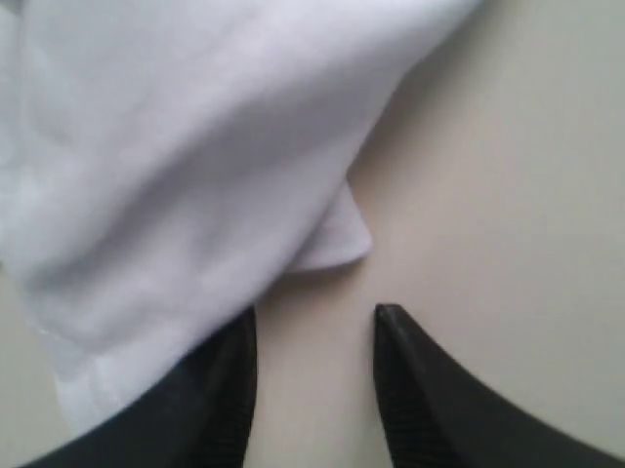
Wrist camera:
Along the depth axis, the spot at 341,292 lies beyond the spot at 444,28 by 2.8 cm.
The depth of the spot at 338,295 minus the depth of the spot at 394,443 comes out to 2.4 cm.
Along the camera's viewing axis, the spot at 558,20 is 9.2 cm out.
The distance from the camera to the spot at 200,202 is 11.5 cm.
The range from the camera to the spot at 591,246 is 10.8 cm.
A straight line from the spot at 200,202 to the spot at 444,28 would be 6.6 cm long.
